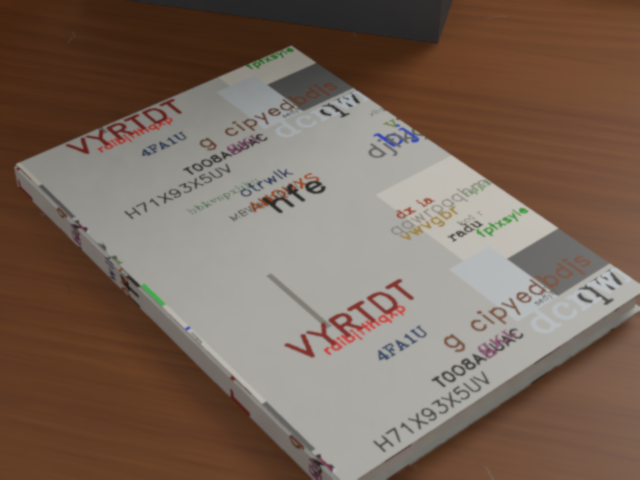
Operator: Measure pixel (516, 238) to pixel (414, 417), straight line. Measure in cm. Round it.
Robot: Best guess: 10 centimetres.
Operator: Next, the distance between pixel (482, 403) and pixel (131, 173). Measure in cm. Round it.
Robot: About 17 centimetres.
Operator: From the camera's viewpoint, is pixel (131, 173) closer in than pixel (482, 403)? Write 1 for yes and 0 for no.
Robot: 0
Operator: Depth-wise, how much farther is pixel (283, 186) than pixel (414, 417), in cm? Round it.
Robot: 9 centimetres behind.
